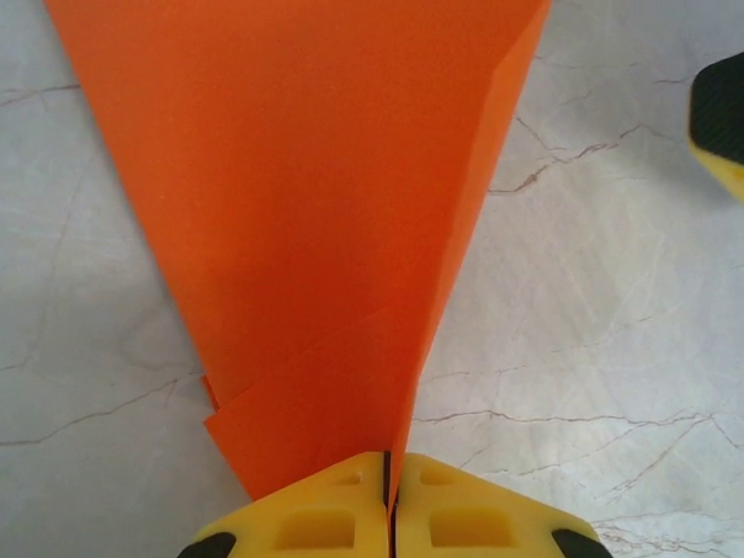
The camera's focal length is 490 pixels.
From the hand camera, give the folded orange paper at x=333, y=210's vertical offset from the gripper centerline. A rough figure will do. Tell me briefly.
Answer: Around 5 cm up, I think.
Left or right of the claw is the folded orange paper at x=333, y=210? Answer in a sentence.
Answer: It's left for the folded orange paper at x=333, y=210.
find the forward offset of the folded orange paper at x=333, y=210 from the fingertips along the tool axis
A rough figure will do. Tell me briefly.
Answer: 2 cm in the pointing direction.
